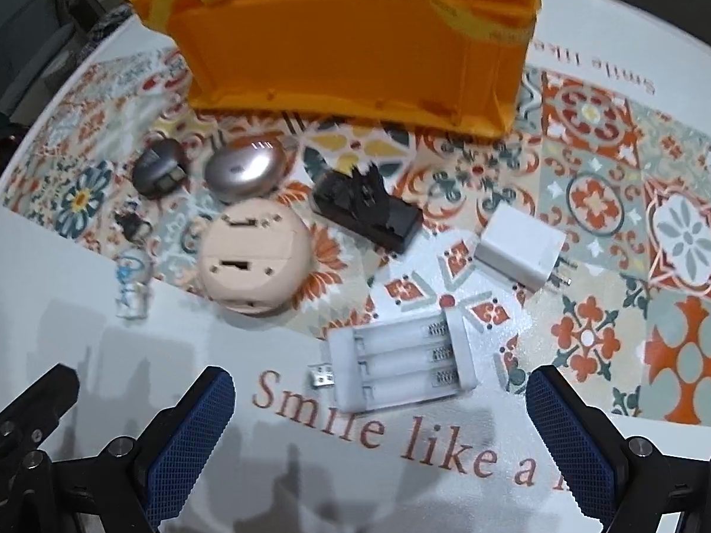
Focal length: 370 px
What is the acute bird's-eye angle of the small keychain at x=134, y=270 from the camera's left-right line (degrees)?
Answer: 64 degrees
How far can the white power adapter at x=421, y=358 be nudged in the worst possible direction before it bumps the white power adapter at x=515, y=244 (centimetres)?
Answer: 3.4 cm
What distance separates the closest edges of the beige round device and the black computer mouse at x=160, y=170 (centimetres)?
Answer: 8.5 cm
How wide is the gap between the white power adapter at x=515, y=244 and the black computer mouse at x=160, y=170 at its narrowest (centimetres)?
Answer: 22.4 cm
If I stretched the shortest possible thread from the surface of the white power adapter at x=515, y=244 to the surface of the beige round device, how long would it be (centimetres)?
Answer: 9.4 cm
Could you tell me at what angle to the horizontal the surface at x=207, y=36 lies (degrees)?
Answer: 79 degrees
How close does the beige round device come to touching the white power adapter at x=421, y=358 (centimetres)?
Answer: 3.0 cm
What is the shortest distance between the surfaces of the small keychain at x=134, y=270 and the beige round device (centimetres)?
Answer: 6.7 cm
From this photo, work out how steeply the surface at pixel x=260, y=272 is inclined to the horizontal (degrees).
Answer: 9 degrees
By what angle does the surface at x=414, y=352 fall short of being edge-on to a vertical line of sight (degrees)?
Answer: 86 degrees
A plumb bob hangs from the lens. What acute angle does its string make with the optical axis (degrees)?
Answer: 24 degrees
